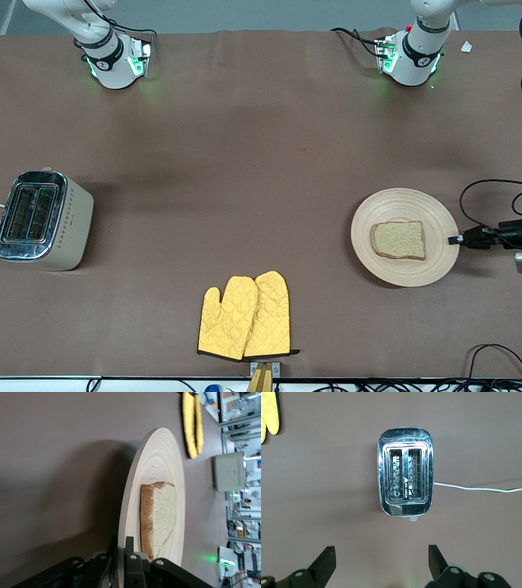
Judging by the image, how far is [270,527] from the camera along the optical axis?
0.657 m

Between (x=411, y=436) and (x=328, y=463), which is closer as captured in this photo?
(x=411, y=436)

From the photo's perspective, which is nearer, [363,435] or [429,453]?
[429,453]

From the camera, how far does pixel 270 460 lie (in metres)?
0.607

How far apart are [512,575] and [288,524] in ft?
3.225

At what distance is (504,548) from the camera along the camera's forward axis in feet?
2.165

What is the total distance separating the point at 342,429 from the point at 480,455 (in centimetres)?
53.0

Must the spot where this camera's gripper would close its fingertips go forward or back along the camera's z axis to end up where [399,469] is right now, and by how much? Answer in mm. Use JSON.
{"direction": "forward", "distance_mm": 356}

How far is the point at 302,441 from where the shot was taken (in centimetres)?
59.4

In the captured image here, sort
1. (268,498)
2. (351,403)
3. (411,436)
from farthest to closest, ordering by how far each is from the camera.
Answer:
(268,498), (351,403), (411,436)

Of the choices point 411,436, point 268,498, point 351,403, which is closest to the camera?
point 411,436

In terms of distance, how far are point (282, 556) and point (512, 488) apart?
0.996m

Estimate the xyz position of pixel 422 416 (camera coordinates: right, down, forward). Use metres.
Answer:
(0.110, -0.272, 0.574)

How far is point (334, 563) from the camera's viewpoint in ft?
0.486

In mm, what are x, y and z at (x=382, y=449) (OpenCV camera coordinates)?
(-28, -109, 422)

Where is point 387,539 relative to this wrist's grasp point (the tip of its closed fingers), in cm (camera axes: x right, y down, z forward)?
(-1.0, 14.5, 49.7)

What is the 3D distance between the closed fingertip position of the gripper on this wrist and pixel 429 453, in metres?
0.325

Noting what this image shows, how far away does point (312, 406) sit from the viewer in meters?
0.572

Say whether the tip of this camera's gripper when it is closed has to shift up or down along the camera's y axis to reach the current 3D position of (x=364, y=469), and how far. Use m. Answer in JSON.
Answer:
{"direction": "up", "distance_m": 0.140}

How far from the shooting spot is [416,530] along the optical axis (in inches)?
25.64

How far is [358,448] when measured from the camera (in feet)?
1.958

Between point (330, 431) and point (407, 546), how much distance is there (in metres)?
0.554

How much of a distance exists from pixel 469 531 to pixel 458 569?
62.2 centimetres

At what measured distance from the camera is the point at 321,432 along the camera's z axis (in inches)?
23.15

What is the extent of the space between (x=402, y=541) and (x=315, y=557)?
389mm

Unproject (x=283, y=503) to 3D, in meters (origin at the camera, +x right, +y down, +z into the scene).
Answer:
(-0.444, 0.055, 0.638)

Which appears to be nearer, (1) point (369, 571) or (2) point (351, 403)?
(2) point (351, 403)
